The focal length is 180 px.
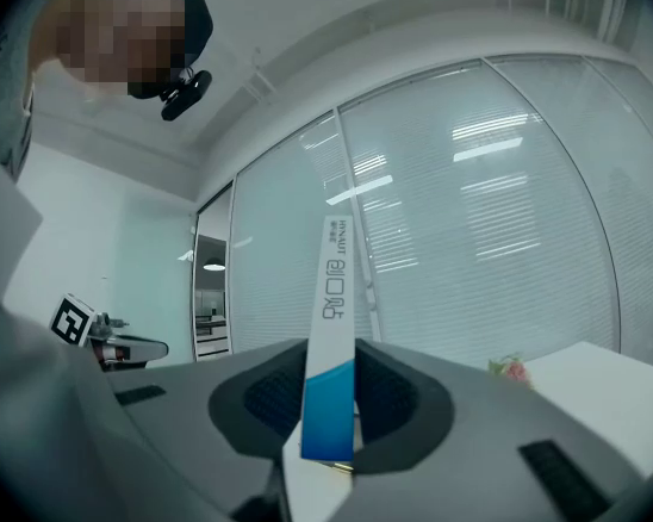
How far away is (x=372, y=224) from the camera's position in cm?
78.9

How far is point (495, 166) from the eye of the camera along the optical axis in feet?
1.700

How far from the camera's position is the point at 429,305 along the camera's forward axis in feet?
2.059

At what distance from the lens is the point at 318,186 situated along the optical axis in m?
0.989

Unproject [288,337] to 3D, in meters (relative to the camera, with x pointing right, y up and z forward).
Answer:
(-0.206, -0.420, 0.942)

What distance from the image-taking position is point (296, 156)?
1141 mm

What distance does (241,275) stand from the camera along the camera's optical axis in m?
1.231

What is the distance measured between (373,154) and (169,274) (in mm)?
2183

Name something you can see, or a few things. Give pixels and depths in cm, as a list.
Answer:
- packet [331, 339]: 10.0 cm

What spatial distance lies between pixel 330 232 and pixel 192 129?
3084 millimetres

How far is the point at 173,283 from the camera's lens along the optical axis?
1.603m

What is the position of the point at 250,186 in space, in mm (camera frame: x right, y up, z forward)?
(-636, 610, 1365)

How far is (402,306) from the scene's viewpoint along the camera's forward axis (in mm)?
679

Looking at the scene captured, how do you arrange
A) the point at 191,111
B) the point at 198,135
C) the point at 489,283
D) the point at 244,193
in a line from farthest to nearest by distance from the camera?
1. the point at 198,135
2. the point at 191,111
3. the point at 244,193
4. the point at 489,283

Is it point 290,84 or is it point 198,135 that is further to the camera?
point 198,135

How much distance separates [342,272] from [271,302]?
101.3 cm

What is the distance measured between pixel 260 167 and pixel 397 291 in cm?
139.9

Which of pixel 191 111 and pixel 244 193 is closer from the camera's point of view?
pixel 244 193
